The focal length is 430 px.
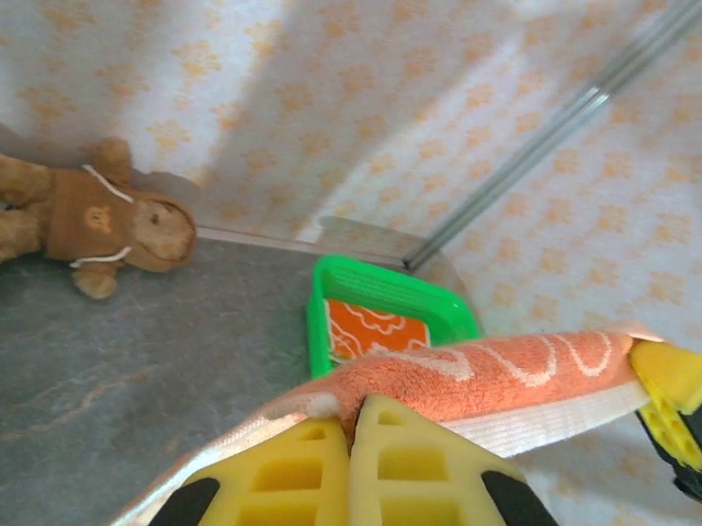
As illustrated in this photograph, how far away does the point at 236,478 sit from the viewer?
6.4 centimetres

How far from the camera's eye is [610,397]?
190 mm

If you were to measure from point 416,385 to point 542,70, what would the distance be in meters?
0.75

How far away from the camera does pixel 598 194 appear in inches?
29.59

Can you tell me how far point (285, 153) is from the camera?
2.319ft

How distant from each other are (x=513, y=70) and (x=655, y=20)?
0.24 metres

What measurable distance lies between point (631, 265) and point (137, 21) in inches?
30.93

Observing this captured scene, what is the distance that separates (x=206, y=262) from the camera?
28.47 inches

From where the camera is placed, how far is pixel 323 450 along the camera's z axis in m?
0.07

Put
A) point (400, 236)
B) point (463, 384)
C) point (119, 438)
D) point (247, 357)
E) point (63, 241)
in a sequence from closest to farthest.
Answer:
point (463, 384) → point (119, 438) → point (63, 241) → point (247, 357) → point (400, 236)

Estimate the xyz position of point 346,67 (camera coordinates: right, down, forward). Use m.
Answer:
(0.001, -0.278, 0.606)

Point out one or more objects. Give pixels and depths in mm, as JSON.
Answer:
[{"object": "green tray", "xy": [386, 279], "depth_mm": 821}]

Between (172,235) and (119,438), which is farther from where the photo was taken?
(172,235)

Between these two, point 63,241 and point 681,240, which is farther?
point 681,240

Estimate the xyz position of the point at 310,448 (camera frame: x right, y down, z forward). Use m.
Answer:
(-0.006, 0.031, 0.072)

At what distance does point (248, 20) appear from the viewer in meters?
0.52

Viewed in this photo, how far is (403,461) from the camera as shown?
7.2 cm

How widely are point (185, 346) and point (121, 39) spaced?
1.308ft
